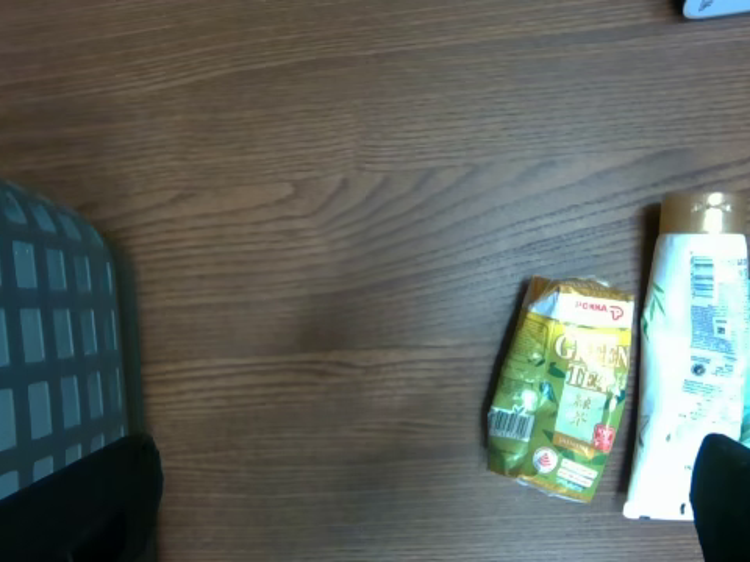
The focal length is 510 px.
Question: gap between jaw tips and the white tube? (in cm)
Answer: 26.9

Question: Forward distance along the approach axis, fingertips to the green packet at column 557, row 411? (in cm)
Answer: 17.4

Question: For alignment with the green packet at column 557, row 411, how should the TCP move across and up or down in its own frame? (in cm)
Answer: 8.5 to the right / 13.5 down

